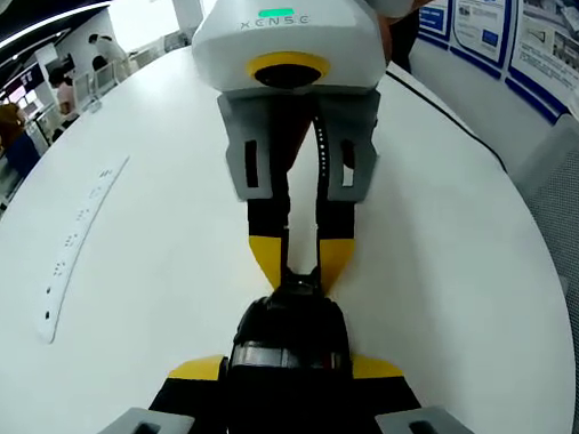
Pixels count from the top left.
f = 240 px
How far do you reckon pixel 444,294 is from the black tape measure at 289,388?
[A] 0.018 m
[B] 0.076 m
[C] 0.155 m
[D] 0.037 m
C
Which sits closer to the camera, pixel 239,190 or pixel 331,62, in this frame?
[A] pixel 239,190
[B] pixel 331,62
B
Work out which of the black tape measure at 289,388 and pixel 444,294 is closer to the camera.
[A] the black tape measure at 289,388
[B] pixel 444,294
A
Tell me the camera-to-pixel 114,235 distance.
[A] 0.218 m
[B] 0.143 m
A
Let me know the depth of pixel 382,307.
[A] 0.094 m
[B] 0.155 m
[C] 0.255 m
B
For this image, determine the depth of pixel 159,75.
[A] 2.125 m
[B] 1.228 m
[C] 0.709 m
C
